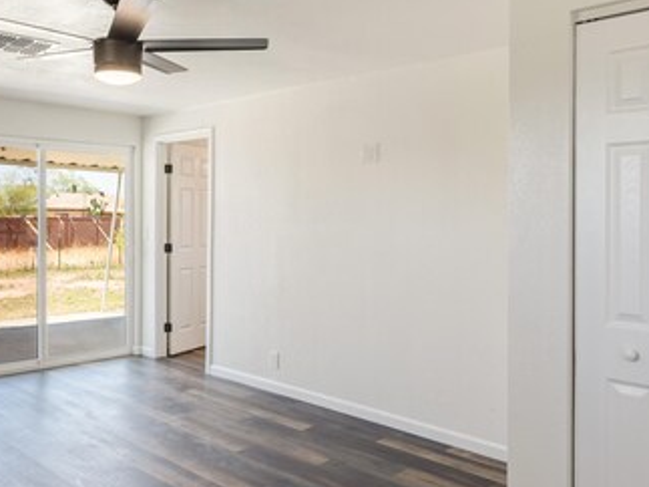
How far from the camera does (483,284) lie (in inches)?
155

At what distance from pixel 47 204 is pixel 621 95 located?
16.0ft

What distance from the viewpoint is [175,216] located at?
623 cm

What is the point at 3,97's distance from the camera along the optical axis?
502cm

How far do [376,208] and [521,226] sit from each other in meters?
1.95

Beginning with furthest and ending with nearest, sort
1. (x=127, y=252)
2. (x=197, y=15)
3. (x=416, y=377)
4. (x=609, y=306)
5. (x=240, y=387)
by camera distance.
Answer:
1. (x=127, y=252)
2. (x=240, y=387)
3. (x=416, y=377)
4. (x=197, y=15)
5. (x=609, y=306)

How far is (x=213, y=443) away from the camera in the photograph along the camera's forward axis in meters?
3.90

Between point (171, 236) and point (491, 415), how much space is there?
3628mm

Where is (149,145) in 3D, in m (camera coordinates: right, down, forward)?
(-1.81, -1.01, 6.11)

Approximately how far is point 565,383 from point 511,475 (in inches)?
17.8

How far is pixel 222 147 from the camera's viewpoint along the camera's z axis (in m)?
5.45

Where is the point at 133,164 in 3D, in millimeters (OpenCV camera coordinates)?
(-2009, -833, 6207)

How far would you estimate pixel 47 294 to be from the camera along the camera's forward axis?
5.54 metres

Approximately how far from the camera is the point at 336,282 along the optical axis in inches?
185

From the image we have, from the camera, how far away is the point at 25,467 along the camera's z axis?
3.40 meters

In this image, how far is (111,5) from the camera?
2773mm

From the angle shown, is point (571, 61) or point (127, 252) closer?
point (571, 61)

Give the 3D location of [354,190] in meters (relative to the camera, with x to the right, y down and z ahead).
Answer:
(0.21, -0.40, 4.53)

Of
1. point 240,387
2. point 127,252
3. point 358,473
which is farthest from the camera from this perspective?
point 127,252

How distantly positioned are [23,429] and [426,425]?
269cm

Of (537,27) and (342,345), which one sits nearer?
(537,27)

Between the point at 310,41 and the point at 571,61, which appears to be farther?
the point at 310,41

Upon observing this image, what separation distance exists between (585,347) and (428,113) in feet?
7.00
